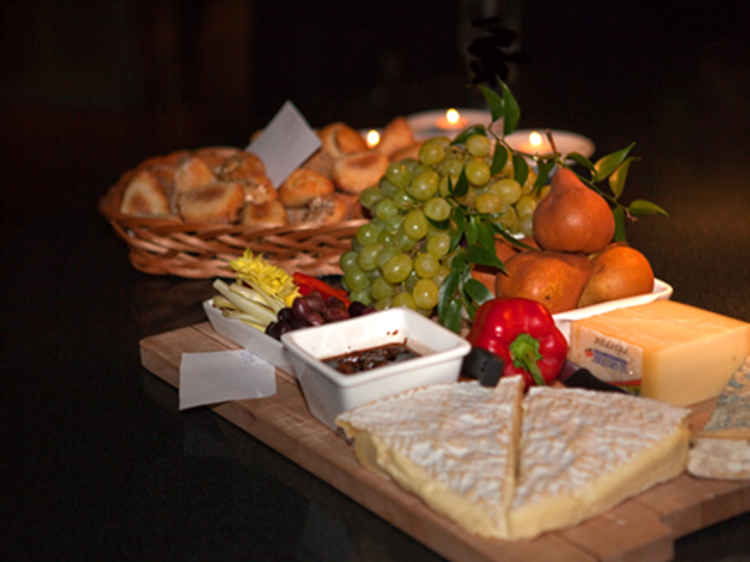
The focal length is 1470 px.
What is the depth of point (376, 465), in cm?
102.2
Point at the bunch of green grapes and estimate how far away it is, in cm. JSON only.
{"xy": [426, 224], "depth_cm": 129.5}
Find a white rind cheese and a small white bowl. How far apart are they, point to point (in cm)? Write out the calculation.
White rind cheese: at (518, 453), depth ~ 100.1 cm
Small white bowl: at (378, 380), depth ~ 105.5 cm
Gap in the image plane ~ 10.9 cm
Depth gap = 105.5 - 100.1 = 5.4 cm
Distance = sqrt(gap in the image plane**2 + depth gap**2) = sqrt(10.9**2 + 5.4**2) = 12.2 cm
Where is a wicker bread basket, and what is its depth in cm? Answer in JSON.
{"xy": [222, 241], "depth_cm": 148.1}
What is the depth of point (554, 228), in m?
1.230
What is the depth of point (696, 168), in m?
1.944
